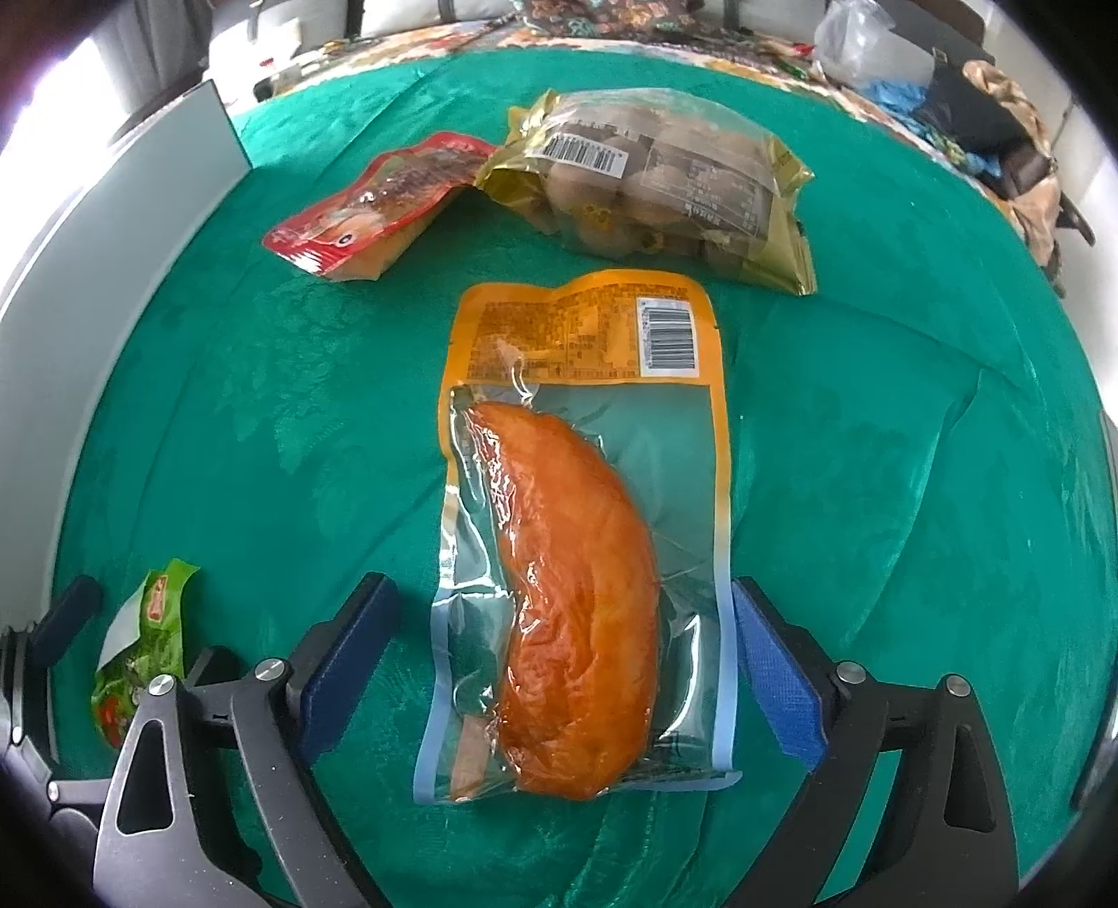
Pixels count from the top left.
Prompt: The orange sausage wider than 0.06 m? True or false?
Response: false

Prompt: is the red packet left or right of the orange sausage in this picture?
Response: left

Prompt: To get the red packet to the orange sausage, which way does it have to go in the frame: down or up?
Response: down

